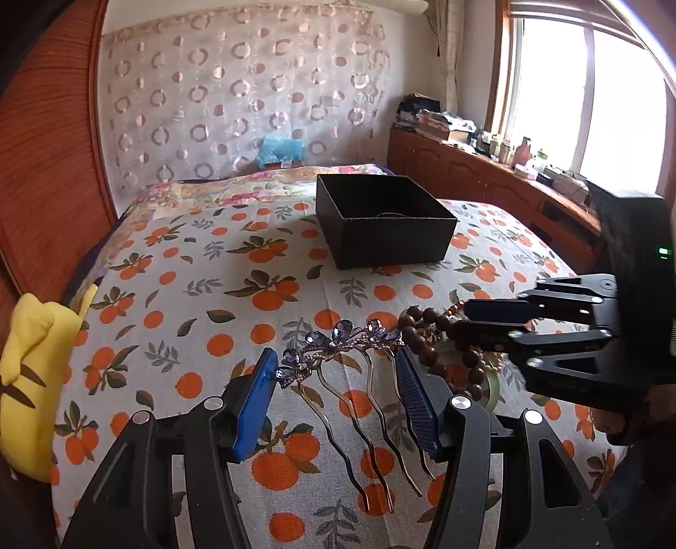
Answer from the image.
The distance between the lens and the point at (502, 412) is 14.9 cm.
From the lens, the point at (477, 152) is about 143.0 cm away.
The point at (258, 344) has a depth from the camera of 18.4 cm.
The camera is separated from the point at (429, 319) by 20.3 cm.
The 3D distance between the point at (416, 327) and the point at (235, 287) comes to 16.1 cm.
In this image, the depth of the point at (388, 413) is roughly 15.2 cm.
